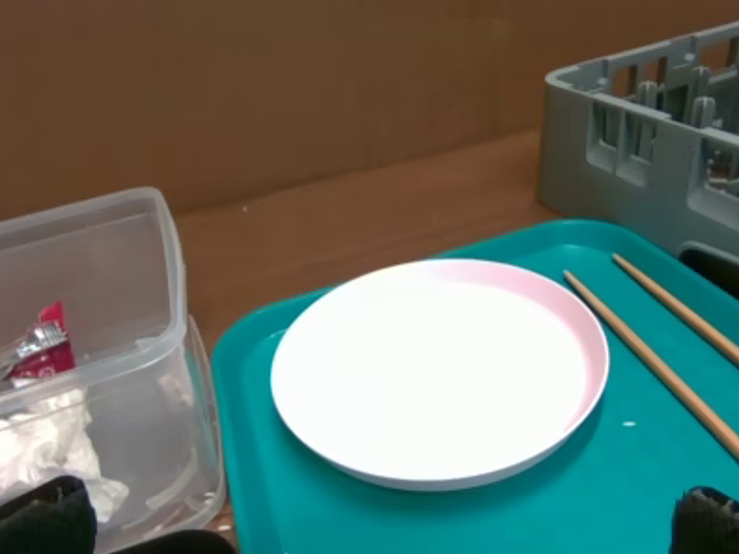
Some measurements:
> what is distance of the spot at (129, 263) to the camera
395mm
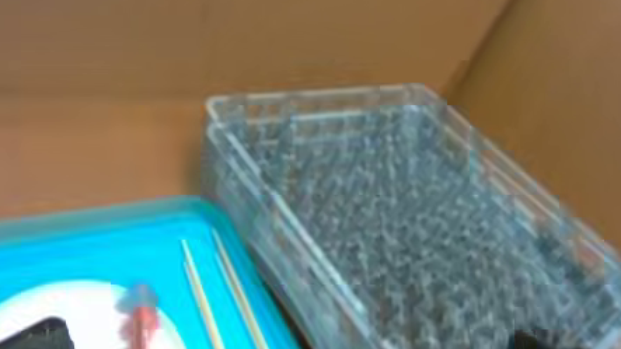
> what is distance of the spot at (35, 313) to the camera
381mm
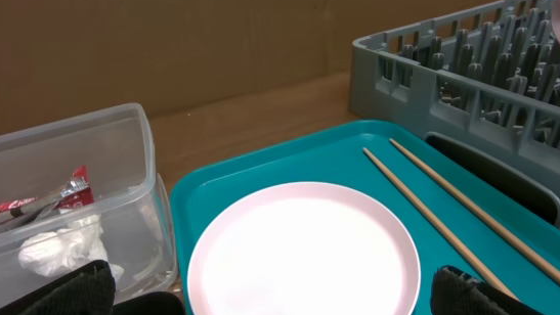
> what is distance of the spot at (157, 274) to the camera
285mm
